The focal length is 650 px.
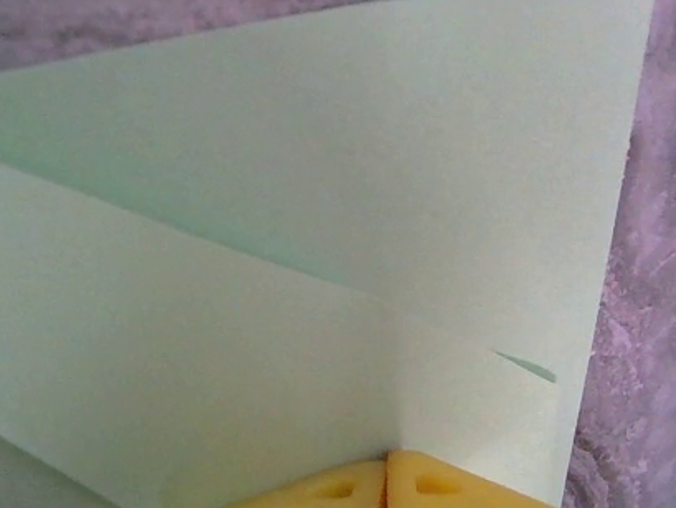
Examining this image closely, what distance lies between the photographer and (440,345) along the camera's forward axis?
83mm

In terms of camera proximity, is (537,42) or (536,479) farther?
(536,479)

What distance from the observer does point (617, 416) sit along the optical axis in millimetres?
124

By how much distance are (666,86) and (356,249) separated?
0.176ft

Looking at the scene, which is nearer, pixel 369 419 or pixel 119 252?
pixel 119 252

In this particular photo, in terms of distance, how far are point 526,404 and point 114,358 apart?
63 millimetres

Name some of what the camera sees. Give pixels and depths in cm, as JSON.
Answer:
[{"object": "paper", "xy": [326, 210], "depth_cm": 6.6}]

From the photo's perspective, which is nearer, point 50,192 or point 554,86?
point 50,192

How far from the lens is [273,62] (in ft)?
0.188

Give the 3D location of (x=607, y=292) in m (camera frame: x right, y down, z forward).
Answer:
(0.044, 0.006, 0.103)

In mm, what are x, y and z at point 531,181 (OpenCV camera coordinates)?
(24, -9, 79)

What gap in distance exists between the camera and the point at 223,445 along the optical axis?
2.85 inches

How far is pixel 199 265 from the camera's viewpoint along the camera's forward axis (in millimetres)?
62

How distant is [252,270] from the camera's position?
6.5 centimetres

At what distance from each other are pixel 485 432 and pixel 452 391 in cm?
1.3

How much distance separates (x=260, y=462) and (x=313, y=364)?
0.044ft

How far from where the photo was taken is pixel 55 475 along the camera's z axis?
64 millimetres

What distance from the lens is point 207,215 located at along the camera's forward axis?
2.37 inches
